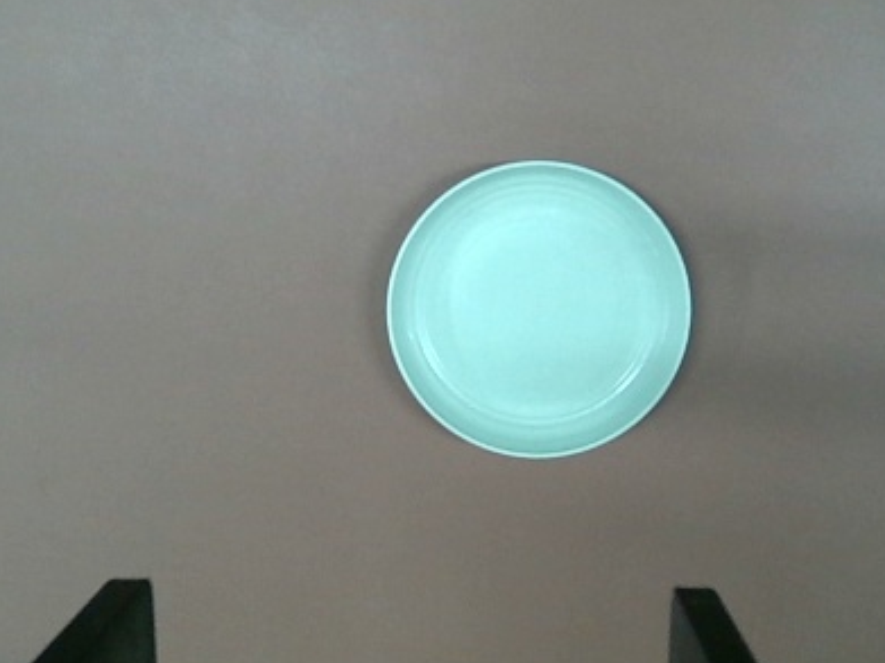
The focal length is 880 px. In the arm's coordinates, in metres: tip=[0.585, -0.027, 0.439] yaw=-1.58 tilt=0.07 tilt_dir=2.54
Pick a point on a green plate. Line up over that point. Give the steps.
Green plate: at (539, 306)
Where the gripper would land: (478, 296)
Gap right in the image: about 0.042 m
Gap up in the image: about -0.007 m
Image right, in the arm's axes = (cos(yaw), sin(yaw)) = (cos(-1.58), sin(-1.58)) = (-0.009, -1.000)
Image up, in the arm's axes = (-sin(yaw), cos(yaw)) = (1.000, -0.009)
Move = gap right * image right + gap up * image up = 0.042 * (-0.009, -1.000) + (-0.007) * (1.000, -0.009) = (-0.007, -0.042) m
Target = tip + move = (0.585, -0.027) + (-0.007, -0.042) = (0.578, -0.069) m
Distance to move = sqrt((-0.007)^2 + (-0.042)^2) = 0.043 m
Already lined up (within 0.02 m)? 0.043 >= 0.02, so no
